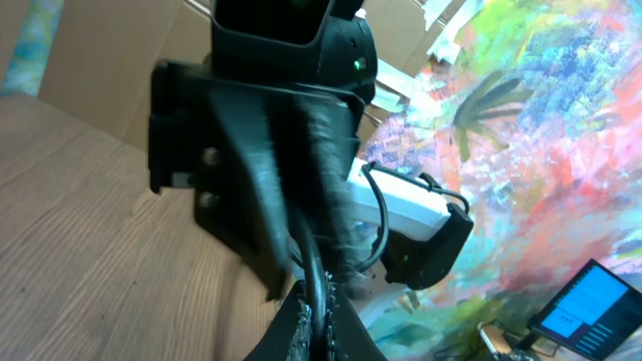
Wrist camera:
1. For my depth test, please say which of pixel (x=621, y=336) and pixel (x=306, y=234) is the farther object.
pixel (x=621, y=336)
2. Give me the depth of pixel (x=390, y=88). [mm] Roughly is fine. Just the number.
912
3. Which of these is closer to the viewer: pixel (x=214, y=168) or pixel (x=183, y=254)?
pixel (x=214, y=168)
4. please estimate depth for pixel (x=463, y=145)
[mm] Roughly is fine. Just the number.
1044
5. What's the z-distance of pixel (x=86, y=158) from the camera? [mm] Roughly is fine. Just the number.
770
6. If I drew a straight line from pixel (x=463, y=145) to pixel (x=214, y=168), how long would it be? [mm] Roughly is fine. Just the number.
1045
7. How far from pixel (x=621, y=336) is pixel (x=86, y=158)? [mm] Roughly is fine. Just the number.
1937
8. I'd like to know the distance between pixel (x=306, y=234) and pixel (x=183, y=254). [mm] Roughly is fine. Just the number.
705
